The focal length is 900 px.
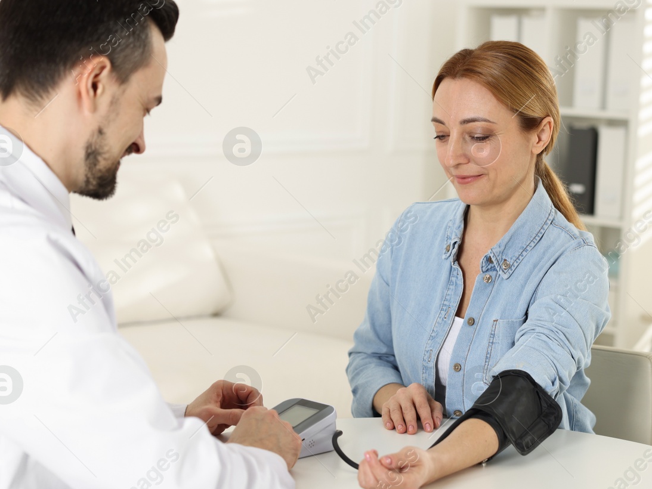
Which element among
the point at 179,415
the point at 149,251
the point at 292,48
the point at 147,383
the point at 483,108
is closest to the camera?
the point at 147,383

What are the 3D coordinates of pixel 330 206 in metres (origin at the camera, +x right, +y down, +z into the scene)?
(0.02, -0.17, 4.12)

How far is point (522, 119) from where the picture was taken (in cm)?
172

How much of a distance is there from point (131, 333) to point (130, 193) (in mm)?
529

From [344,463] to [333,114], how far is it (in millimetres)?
2916

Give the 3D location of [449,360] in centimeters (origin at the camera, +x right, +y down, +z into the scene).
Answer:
(23, 22, 171)

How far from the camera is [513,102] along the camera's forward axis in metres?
1.70

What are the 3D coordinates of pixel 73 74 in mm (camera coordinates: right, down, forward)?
(-308, -207, 1123)

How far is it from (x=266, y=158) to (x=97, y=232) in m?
1.02

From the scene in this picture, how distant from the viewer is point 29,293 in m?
0.97

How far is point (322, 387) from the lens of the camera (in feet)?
8.92

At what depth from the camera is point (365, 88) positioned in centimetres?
420

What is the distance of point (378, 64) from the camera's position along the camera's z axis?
4234 mm

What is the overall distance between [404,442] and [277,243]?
2.53 metres

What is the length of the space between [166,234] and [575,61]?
6.58ft

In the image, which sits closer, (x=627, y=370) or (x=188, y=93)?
(x=627, y=370)

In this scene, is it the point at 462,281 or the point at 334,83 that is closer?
the point at 462,281

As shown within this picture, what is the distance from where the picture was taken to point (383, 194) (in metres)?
4.34

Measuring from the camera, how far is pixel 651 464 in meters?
1.34

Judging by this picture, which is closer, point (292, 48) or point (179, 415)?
point (179, 415)

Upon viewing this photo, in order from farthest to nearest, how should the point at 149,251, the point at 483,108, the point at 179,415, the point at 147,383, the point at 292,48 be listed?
1. the point at 292,48
2. the point at 149,251
3. the point at 483,108
4. the point at 179,415
5. the point at 147,383

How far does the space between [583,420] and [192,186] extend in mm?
2285

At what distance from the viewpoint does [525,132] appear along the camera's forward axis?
5.69 feet
